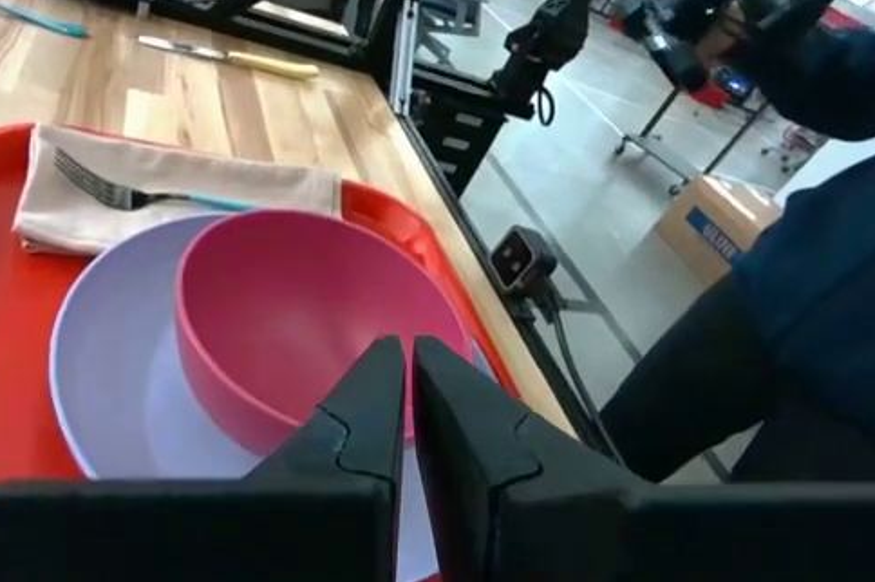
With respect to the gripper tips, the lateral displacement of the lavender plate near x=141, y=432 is 117 mm to the left.
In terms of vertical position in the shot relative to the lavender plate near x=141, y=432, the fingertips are further up.
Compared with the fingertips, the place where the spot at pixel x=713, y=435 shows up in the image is lower.
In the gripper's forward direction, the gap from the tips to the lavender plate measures 143 mm.
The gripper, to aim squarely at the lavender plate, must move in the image down.
